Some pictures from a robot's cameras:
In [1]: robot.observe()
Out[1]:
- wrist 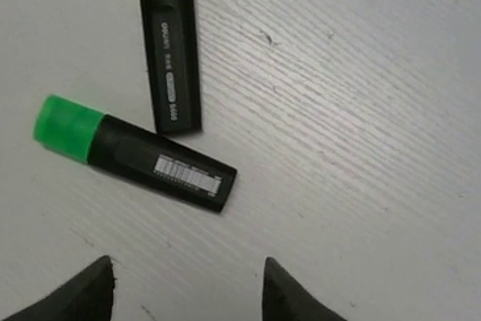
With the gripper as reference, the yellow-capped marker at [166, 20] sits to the left.
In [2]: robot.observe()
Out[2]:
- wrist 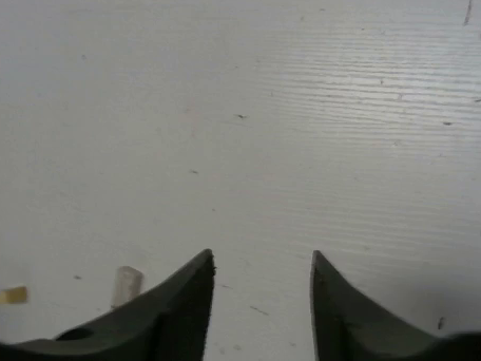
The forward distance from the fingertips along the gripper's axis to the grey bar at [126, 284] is 4.1 inches.
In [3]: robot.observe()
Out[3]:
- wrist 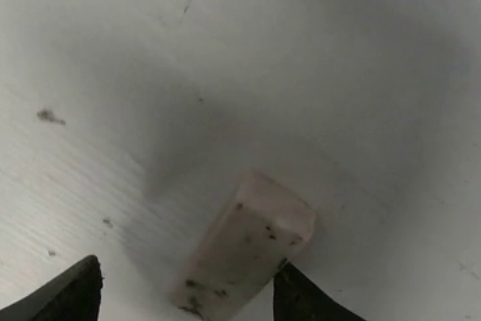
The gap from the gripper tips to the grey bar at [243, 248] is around 0.9 inches.
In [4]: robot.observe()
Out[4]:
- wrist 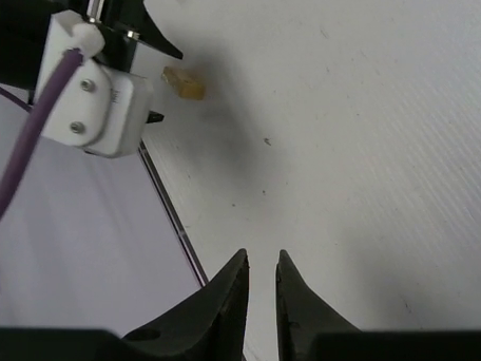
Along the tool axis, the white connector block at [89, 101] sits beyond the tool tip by 3.0 inches.
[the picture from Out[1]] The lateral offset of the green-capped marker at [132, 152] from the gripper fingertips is 1.3 inches left.
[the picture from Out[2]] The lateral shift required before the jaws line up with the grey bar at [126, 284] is 5.2 inches left.
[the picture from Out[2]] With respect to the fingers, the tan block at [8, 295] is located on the left.
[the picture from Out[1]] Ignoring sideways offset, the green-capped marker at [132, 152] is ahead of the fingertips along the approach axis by 4.0 inches.
